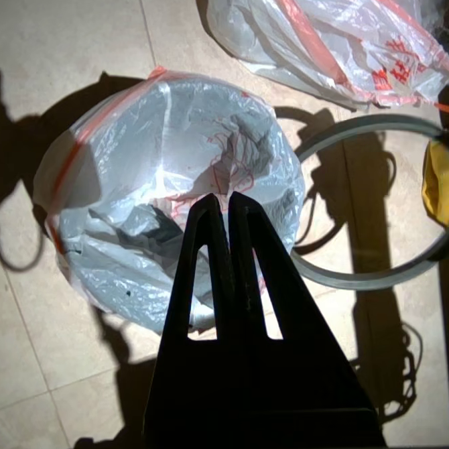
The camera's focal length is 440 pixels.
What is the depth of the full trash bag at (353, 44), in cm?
60.5
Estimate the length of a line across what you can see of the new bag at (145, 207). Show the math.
True size: about 25.3 cm
Edge pixels: (58, 265), (276, 121)
Apparent size = sqrt((276 - 58)^2 + (265 - 121)^2) = 261 px
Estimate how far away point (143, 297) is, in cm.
43.9
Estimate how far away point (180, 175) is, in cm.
54.0
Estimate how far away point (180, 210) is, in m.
0.557
